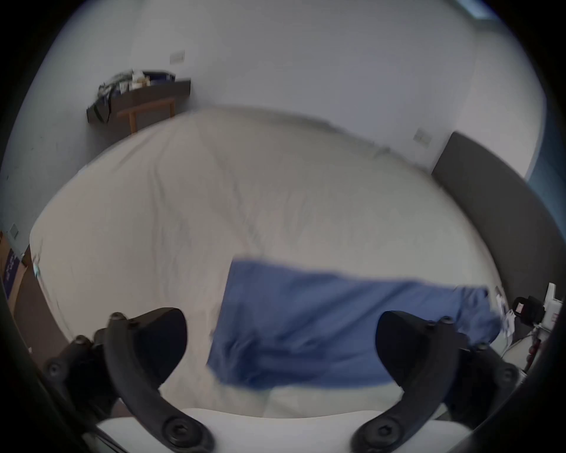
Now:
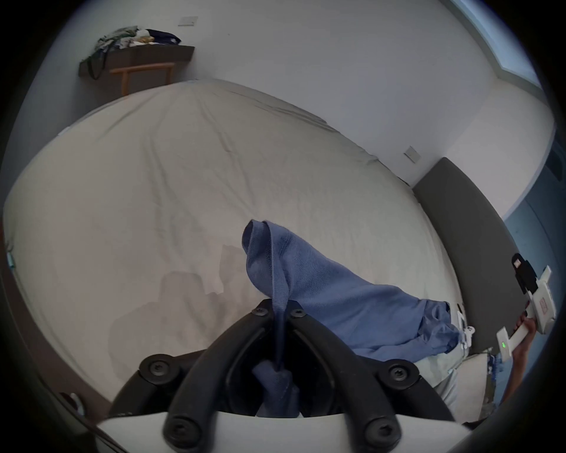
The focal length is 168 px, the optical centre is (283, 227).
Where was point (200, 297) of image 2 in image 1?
[182, 287]
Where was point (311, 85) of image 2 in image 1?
[305, 92]
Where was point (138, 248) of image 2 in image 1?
[139, 250]
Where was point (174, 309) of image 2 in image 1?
[160, 297]
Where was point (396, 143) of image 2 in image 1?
[403, 129]
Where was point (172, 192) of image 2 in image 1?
[168, 206]
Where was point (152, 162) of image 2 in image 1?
[155, 185]
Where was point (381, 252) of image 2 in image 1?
[392, 239]
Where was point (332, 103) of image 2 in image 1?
[330, 105]
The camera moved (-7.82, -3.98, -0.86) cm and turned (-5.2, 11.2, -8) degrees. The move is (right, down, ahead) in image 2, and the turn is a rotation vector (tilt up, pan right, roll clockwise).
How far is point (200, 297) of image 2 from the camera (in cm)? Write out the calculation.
Match in image 1: (182, 287)
Lens distortion: too large to triangulate
Estimated depth ≈ 17.0 cm
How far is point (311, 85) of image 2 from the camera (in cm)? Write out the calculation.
Match in image 1: (305, 92)
Lens distortion: too large to triangulate
Estimated depth ≈ 89.2 cm
